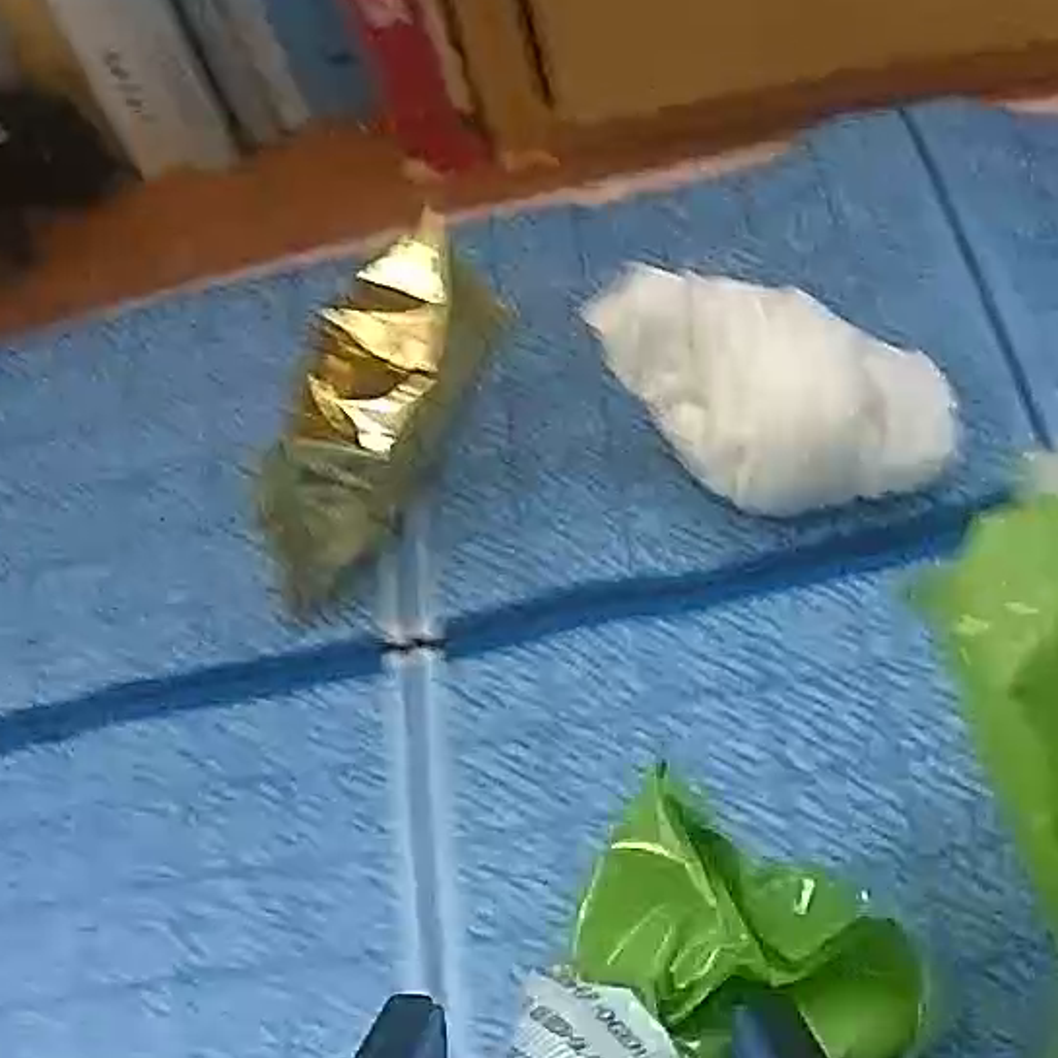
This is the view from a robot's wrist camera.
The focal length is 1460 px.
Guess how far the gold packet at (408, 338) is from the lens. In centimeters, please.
23.9 cm

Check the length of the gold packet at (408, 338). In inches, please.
2.5 in

